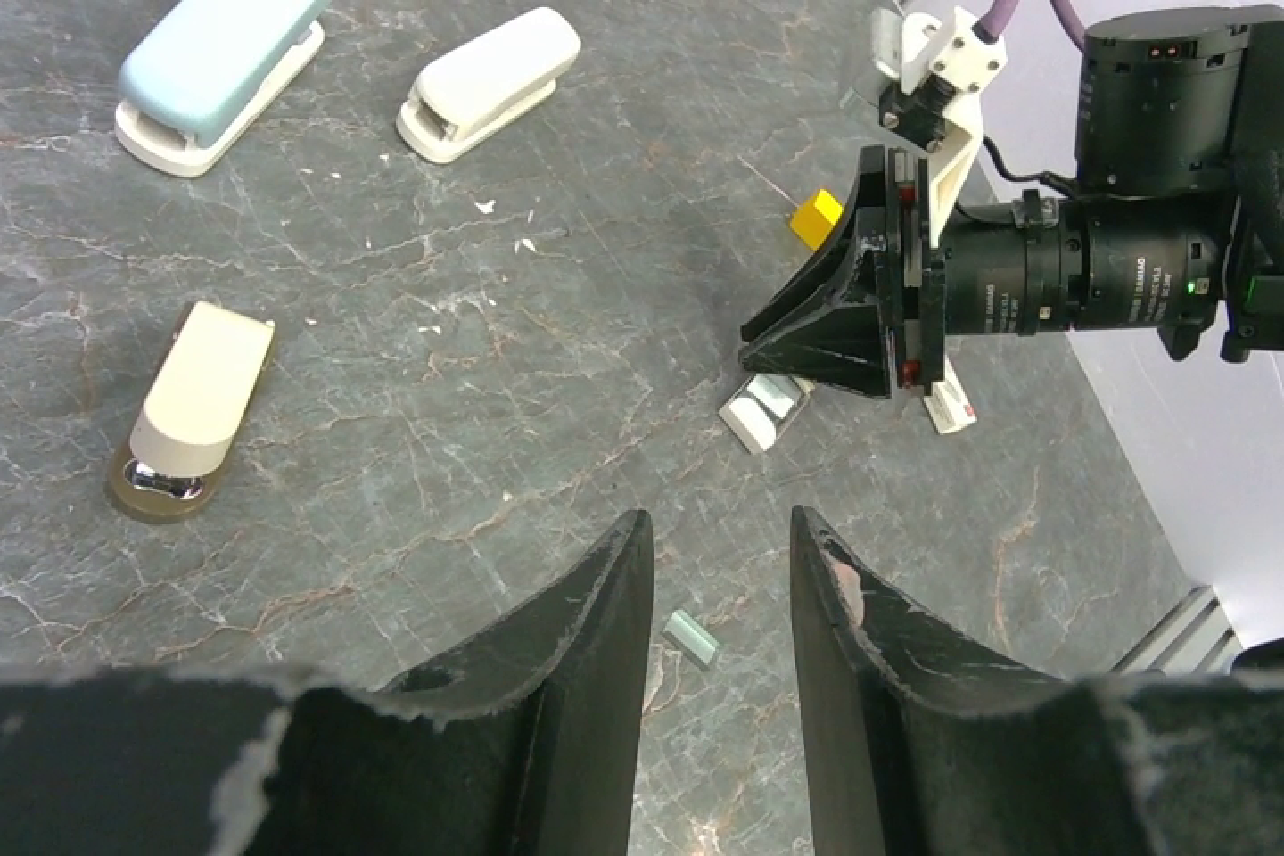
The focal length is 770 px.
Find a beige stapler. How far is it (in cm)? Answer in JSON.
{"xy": [173, 453], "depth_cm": 20.1}
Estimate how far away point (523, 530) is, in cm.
30.2
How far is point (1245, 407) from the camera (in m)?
0.70
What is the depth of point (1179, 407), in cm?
73.3
